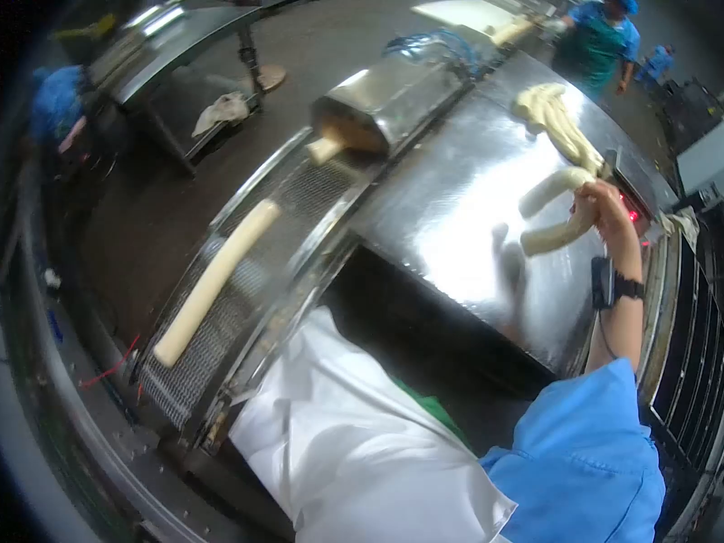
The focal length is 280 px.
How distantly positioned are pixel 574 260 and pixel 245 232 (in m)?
0.72

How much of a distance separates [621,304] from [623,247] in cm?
8.9

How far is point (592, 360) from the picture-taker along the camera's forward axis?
275 mm

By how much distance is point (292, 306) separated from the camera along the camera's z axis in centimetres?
63.2

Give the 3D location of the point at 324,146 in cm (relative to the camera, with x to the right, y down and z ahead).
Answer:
(-8.0, -25.2, 52.2)

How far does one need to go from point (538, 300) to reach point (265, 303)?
527mm

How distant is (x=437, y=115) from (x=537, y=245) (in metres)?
0.41

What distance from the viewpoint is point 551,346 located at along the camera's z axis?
459 millimetres

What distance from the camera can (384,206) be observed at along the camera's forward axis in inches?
20.90

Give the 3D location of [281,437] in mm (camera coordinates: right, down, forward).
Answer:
(-184, 355, 508)

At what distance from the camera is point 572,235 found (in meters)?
0.36

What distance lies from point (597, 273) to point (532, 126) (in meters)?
0.55

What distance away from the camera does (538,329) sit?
466 mm

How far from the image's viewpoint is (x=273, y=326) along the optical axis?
64.5 cm

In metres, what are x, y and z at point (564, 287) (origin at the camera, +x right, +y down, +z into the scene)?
(0.441, 0.031, 0.494)

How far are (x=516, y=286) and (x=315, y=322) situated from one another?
46.3 cm

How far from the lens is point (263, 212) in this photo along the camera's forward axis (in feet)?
1.66

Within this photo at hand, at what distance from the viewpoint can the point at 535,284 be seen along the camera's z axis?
0.49 meters
